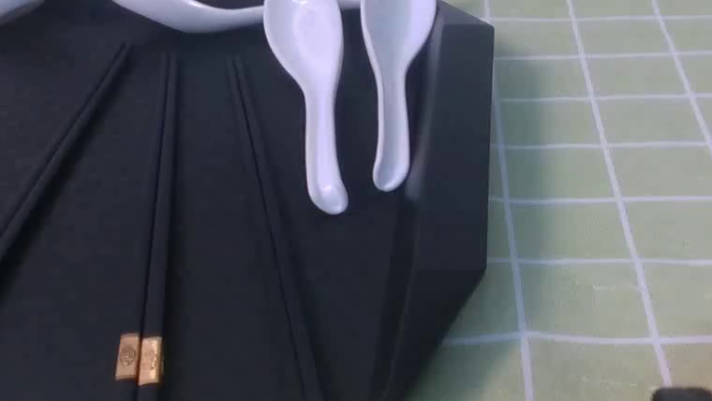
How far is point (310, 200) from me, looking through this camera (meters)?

0.389m from the camera.

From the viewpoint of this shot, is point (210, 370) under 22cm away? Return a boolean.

false

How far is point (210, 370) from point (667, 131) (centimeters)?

About 25.2cm, straight-line.

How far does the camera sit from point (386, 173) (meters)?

0.388m from the camera.

